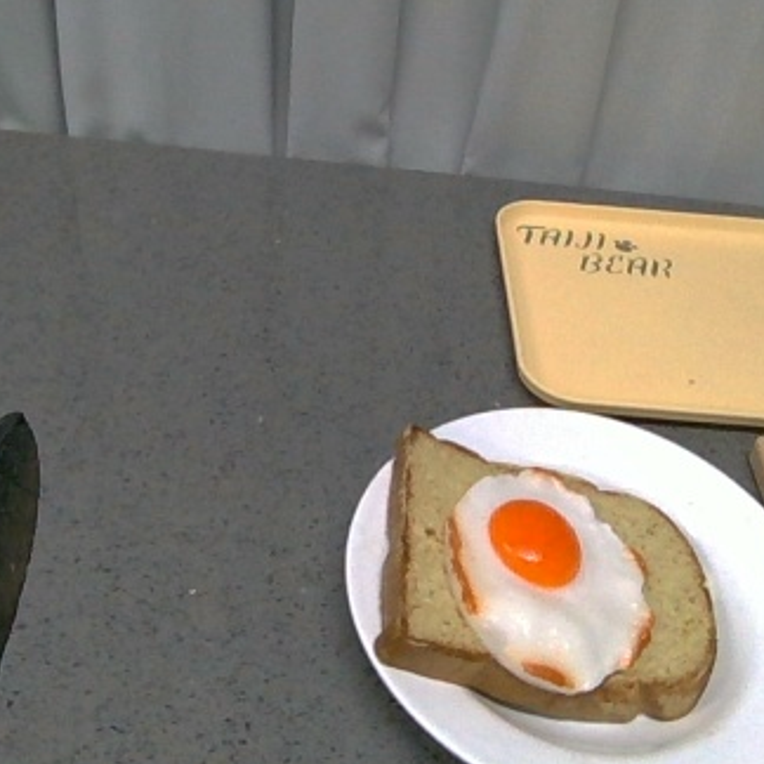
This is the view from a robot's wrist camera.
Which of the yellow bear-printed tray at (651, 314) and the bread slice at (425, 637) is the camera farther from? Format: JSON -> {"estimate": "yellow bear-printed tray"}
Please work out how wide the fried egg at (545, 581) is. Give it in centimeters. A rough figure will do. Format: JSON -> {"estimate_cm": 9}
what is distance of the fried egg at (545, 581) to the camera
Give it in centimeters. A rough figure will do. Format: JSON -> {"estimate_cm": 36}
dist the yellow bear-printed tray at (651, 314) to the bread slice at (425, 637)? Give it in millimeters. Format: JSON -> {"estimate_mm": 337}
